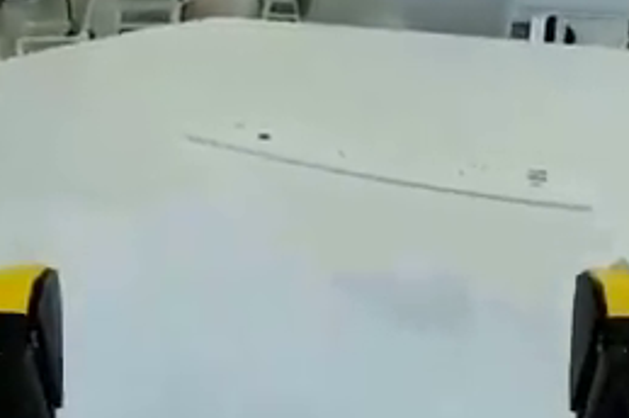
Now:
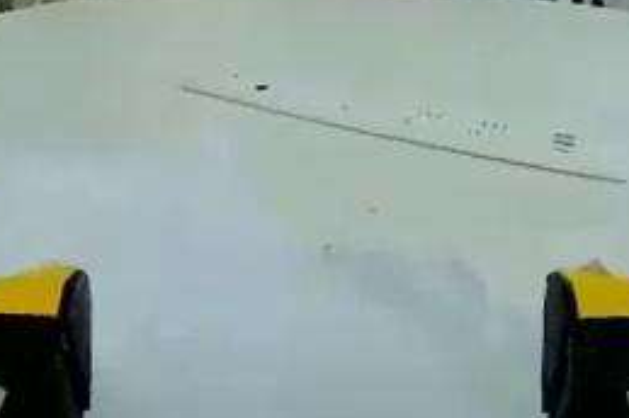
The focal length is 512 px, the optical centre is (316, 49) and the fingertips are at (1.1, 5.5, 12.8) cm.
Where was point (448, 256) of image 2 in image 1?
[439, 284]
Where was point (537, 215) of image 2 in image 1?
[517, 243]
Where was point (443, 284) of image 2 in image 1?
[440, 305]
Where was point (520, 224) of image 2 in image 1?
[502, 252]
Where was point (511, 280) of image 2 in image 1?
[498, 298]
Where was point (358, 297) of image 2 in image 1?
[352, 325]
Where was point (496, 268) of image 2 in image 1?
[485, 289]
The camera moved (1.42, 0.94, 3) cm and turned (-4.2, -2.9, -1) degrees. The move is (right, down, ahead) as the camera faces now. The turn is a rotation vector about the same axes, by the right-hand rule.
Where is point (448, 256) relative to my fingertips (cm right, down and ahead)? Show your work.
In image 1: (439, 284)
Lens distortion: too large to triangulate
Depth ≈ 17.4 cm
Right of the camera ≈ 4.9 cm
Down from the camera ≈ 7.7 cm
From the fingertips = (right, down, depth) - fingertips = (4.9, 7.7, 17.4) - (1.1, 5.5, 12.8) = (3.8, 2.2, 4.6) cm
Between the fingers? no
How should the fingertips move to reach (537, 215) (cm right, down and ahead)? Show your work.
In image 1: (517, 243)
Lens distortion: too large to triangulate
Depth ≈ 19.8 cm
Right of the camera ≈ 9.5 cm
Down from the camera ≈ 7.2 cm
From the fingertips = (right, down, depth) - fingertips = (9.5, 7.2, 19.8) - (1.1, 5.5, 12.8) = (8.4, 1.7, 7.0) cm
Between the fingers? no
